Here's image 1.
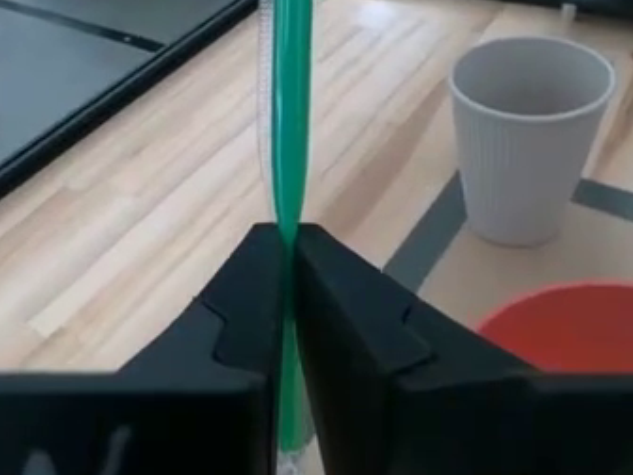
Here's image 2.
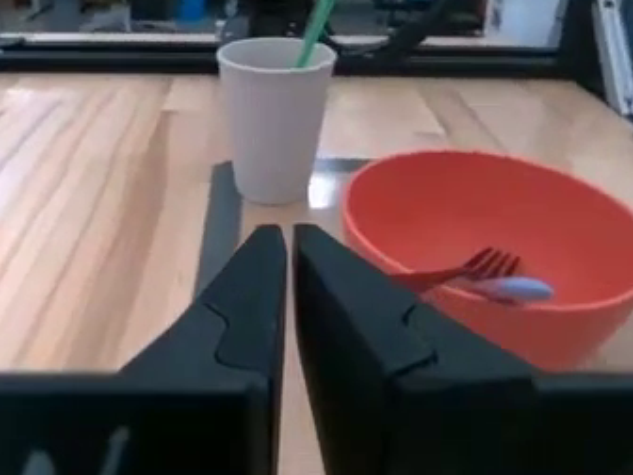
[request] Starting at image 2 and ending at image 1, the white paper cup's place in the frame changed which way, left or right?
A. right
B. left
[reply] A.
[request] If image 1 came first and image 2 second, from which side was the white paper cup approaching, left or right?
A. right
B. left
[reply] A.
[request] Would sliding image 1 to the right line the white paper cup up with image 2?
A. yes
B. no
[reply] B.
